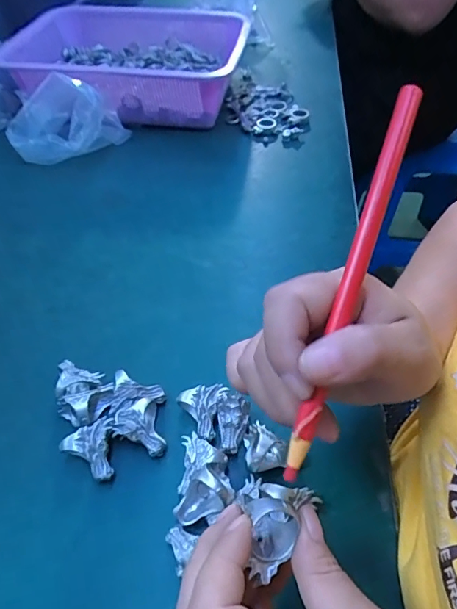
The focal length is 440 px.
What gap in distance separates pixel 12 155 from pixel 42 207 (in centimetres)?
10.9

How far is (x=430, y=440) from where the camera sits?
0.698ft

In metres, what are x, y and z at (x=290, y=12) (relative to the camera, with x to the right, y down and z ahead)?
(0.098, -0.456, 0.707)

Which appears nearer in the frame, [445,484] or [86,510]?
[445,484]

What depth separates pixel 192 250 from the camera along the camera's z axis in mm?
441

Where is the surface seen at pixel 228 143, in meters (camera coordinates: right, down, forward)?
(0.001, -0.194, 0.543)

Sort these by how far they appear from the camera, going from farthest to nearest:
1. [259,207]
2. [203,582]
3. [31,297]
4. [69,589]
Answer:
1. [259,207]
2. [31,297]
3. [69,589]
4. [203,582]

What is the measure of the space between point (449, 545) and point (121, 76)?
1.800ft

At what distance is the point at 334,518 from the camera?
0.263 m

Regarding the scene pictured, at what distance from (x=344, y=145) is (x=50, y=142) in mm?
347

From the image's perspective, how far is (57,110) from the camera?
1.774ft

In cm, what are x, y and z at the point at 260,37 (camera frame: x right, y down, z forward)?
(4.8, -39.5, 67.1)

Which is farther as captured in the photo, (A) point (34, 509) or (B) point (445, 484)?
(A) point (34, 509)

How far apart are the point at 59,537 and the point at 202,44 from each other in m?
0.587

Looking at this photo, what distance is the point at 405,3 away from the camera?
2.167ft

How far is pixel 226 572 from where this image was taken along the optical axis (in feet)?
0.516

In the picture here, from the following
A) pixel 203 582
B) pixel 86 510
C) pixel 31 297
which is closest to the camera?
pixel 203 582

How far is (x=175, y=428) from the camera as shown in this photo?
1.029 feet

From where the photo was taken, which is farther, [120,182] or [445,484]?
[120,182]

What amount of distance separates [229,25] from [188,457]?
1.907 feet

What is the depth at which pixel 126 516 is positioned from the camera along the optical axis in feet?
0.889

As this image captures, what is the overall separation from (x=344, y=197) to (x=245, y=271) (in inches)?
5.73

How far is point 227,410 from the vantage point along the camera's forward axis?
0.295 metres
